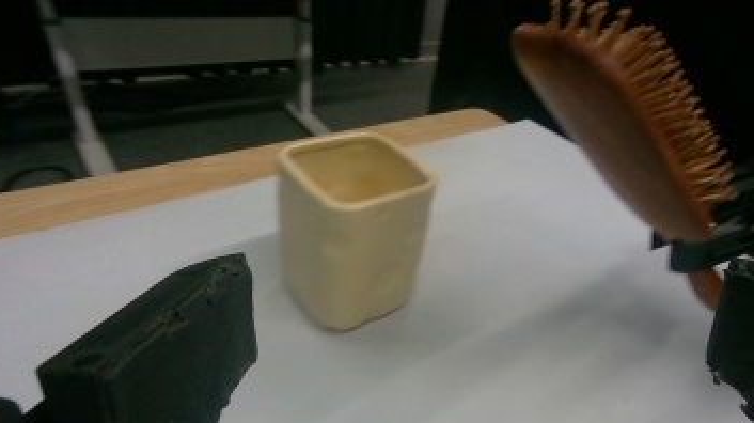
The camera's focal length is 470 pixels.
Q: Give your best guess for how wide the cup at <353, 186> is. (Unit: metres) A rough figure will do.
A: It measures about 0.10 m.
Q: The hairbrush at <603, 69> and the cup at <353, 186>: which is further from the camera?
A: The cup is further away.
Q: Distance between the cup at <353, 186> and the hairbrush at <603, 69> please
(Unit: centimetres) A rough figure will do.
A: Close to 21 cm.
